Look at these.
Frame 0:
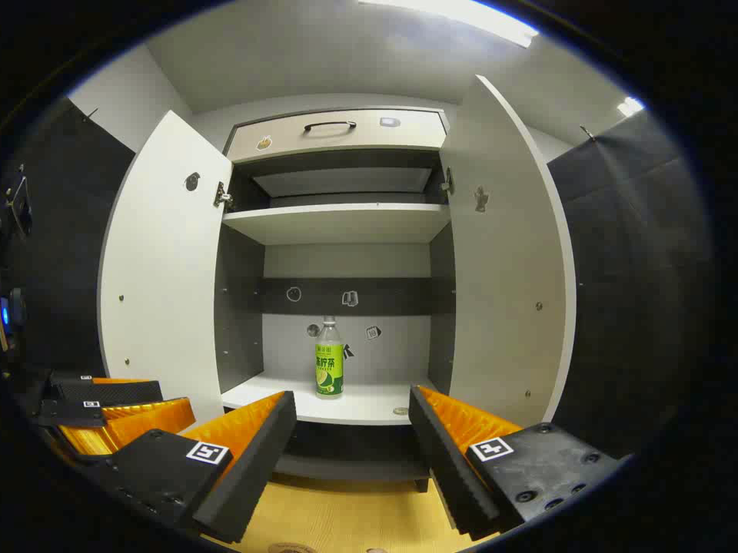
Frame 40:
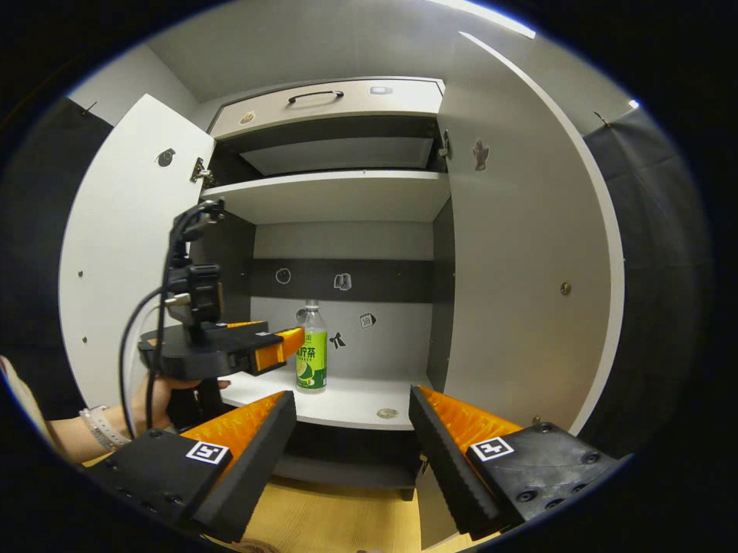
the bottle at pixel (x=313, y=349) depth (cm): 44
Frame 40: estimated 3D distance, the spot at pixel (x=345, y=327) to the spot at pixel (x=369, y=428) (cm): 33
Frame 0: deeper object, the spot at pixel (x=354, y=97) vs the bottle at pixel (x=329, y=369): spot at pixel (x=354, y=97)
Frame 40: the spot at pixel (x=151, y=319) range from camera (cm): 27
